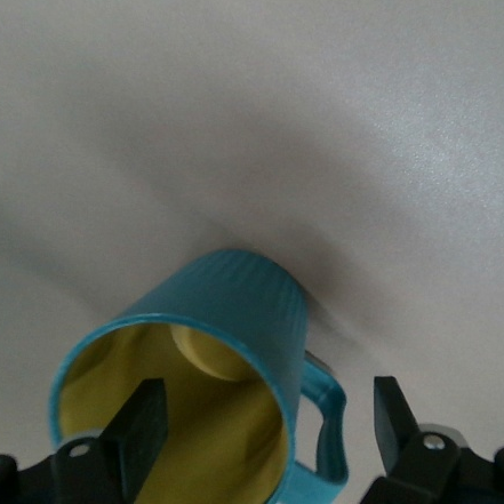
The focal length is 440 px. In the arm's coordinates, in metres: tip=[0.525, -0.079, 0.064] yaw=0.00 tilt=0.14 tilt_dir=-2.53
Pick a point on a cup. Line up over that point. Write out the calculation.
Cup: at (239, 298)
Where the gripper would land: (290, 323)
Offset right in the picture ≈ -0.013 m
Offset up in the picture ≈ 0.032 m
Picture right, in the arm's axes = (cos(yaw), sin(yaw)) = (cos(0.00), sin(0.00)) = (1.000, 0.000)
Picture up, in the arm's axes = (-sin(yaw), cos(yaw)) = (0.000, 1.000)
Move = offset right * picture right + offset up * picture up = -0.013 * (1.000, 0.000) + 0.032 * (0.000, 1.000) = (-0.013, 0.032) m
Goal = tip + move = (0.525, -0.079) + (-0.013, 0.032) = (0.512, -0.047) m
Distance to move = sqrt((-0.013)^2 + 0.032^2) = 0.035 m
Lined up before moving (within 0.02 m)? 0.035 >= 0.02, so no
